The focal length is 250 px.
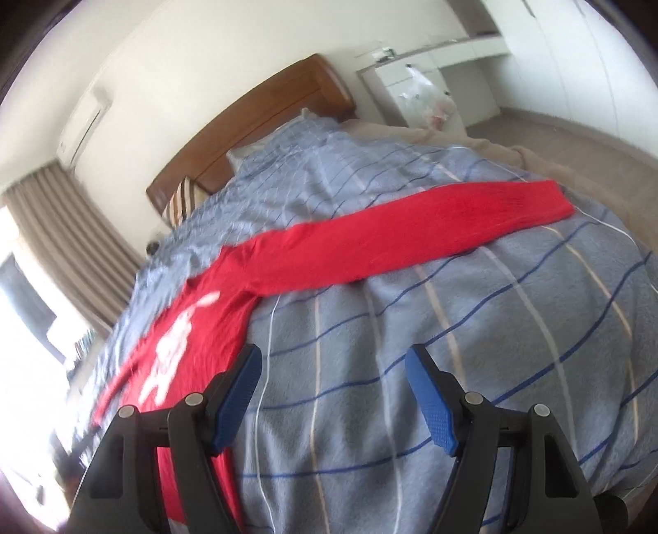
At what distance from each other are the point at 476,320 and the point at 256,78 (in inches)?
81.58

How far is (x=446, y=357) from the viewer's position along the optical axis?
123mm

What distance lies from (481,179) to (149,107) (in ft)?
8.12

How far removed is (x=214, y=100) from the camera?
1420 mm

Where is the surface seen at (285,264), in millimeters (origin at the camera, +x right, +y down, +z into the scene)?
(-55, -20, 295)

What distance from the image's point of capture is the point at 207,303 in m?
0.36

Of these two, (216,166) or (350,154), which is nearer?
(350,154)

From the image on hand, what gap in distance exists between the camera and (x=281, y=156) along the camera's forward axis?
125.3 cm

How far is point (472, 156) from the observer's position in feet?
0.77

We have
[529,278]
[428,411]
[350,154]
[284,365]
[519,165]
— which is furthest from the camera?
[350,154]

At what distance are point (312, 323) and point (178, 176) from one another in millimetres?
2108

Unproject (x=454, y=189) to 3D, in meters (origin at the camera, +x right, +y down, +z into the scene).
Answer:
(0.116, -0.089, 0.210)

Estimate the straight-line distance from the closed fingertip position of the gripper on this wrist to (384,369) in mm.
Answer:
39

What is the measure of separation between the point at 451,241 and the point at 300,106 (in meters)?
1.81

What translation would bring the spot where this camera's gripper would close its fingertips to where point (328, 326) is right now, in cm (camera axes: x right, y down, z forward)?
(-0.4, -0.2, 6.7)

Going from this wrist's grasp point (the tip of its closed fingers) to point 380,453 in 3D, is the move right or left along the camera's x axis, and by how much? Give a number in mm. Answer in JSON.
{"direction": "right", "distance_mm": 25}

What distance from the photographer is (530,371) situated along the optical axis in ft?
0.27

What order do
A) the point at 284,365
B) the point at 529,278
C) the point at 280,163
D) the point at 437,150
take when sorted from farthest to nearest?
the point at 280,163 > the point at 437,150 > the point at 284,365 > the point at 529,278

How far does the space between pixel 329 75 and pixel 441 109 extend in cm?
81.0

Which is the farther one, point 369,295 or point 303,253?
point 303,253

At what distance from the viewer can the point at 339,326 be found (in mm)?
188

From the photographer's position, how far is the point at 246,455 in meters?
0.15

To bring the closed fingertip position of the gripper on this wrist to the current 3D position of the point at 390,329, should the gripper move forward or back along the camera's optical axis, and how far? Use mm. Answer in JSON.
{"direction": "forward", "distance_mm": 35}

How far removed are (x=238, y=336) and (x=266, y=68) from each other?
199.5cm

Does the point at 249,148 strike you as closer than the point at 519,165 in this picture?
No

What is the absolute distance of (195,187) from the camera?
170.5 centimetres

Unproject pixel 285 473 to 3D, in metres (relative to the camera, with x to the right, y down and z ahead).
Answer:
(-0.030, 0.123, 0.126)
